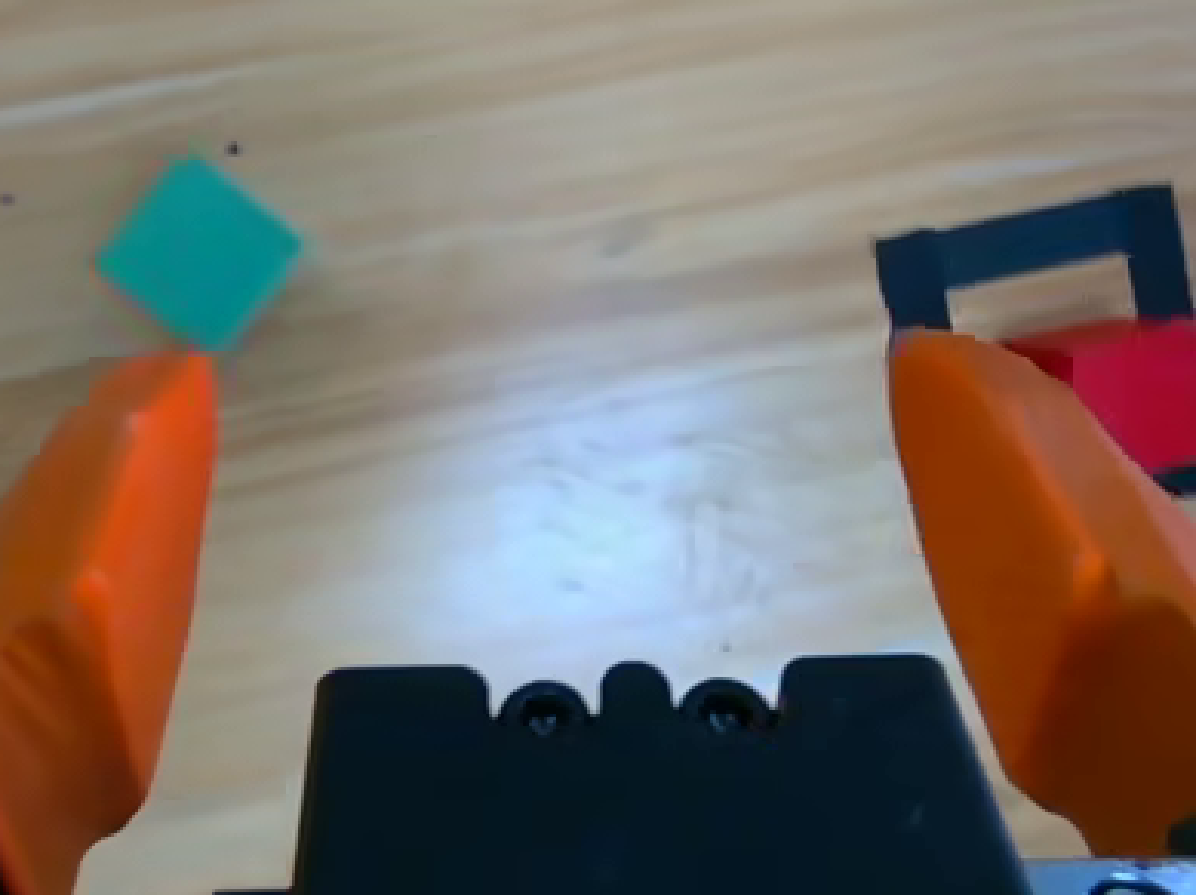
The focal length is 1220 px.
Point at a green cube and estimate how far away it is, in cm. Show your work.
Location: (198, 259)
Edge pixels: (140, 205), (263, 308)
Apparent size = √((263 − 140)² + (308 − 205)²) = 160 px
True size ≈ 4.2 cm
Depth = focal length × true size / apparent size = 1220 × 4.2 / 160 = 32.0 cm
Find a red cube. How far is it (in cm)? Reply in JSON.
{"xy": [1136, 370], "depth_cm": 35.2}
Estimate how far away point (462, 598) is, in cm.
37.0
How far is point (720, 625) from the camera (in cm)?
37.7
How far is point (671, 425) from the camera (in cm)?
37.5
